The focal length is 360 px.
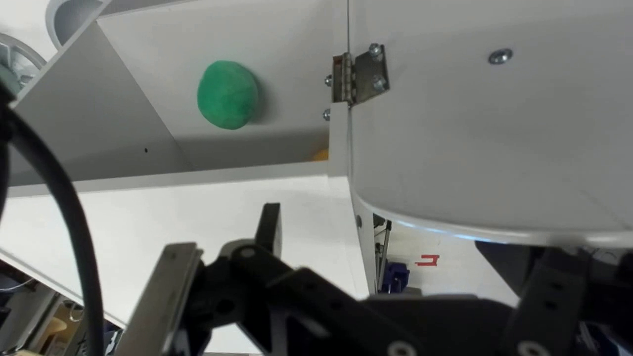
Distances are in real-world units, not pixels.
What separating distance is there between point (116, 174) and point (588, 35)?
0.400 meters

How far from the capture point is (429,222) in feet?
0.445

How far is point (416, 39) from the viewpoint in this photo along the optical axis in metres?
0.214

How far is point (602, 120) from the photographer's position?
0.136 meters

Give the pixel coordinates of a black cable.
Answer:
(65, 198)

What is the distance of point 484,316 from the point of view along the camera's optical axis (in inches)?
3.51

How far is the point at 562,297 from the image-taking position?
0.284ft

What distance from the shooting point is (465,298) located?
3.81 inches

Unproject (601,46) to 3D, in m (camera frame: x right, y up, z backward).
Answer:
(0.125, 0.058, -0.159)

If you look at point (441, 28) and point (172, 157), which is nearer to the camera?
point (441, 28)

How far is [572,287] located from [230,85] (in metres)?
0.327

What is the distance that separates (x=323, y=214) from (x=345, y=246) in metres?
0.036

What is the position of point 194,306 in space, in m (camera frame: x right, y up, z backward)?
(-0.035, -0.037, -0.104)

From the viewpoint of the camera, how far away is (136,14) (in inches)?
13.85

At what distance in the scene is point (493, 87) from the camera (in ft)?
0.552

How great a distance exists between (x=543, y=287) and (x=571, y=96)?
98 millimetres

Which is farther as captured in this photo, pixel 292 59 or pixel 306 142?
pixel 306 142

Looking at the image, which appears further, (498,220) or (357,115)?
(357,115)
